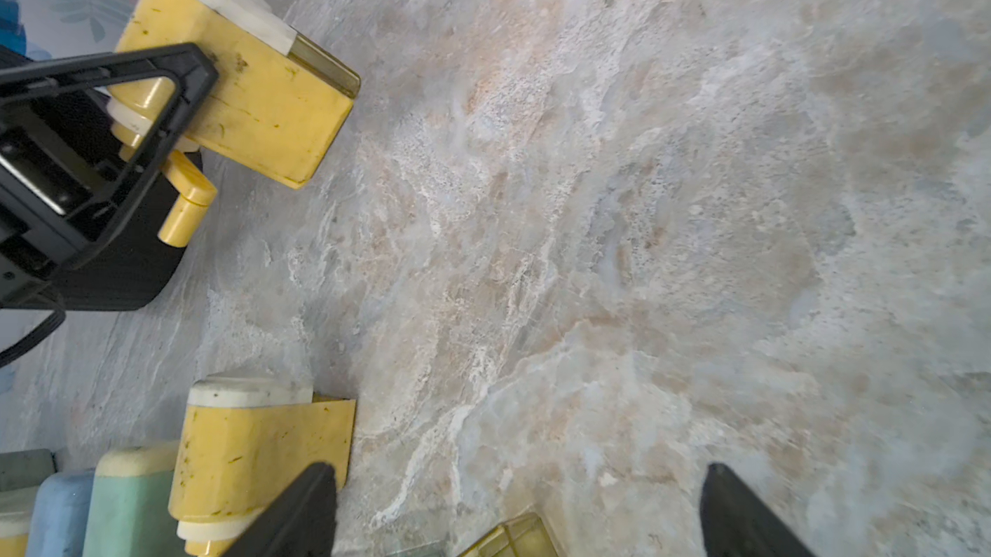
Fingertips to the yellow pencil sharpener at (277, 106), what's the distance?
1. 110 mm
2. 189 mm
2. 189 mm
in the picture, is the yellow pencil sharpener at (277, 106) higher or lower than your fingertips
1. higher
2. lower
1. higher
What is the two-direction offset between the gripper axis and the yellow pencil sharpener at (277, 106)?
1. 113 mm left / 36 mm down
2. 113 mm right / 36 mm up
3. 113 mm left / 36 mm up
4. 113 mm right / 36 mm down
3. 113 mm left / 36 mm up
